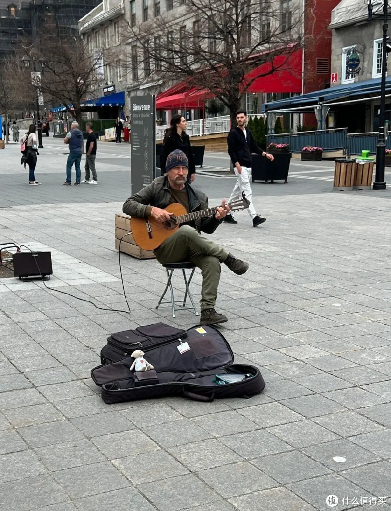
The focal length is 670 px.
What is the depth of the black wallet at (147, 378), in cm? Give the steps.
Opposite edges: (133, 380), (157, 376)
Real size ~ 16.3 cm
Apparent size = sqrt((157 - 133)**2 + (380 - 376)**2) = 24 px
Distance from the camera = focal length * real size / apparent size = 670 * 16.3 / 24 = 455.0 cm
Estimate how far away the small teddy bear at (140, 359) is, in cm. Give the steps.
Opposite edges: (129, 368), (154, 368)
Real size ~ 16.4 cm
Apparent size = 154 - 129 = 25 px
Distance from the camera = focal length * real size / apparent size = 670 * 16.4 / 25 = 439.5 cm
